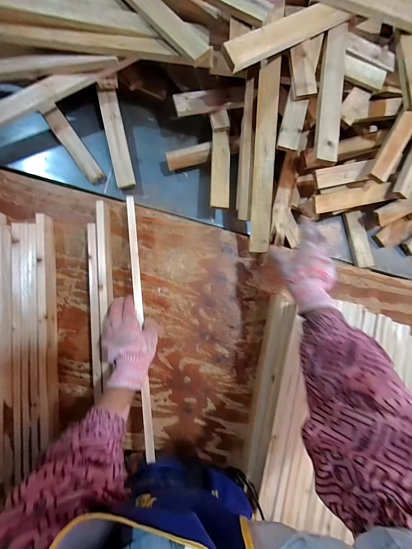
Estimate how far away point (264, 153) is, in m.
0.49
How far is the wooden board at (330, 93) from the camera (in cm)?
46.4
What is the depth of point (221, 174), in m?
0.53
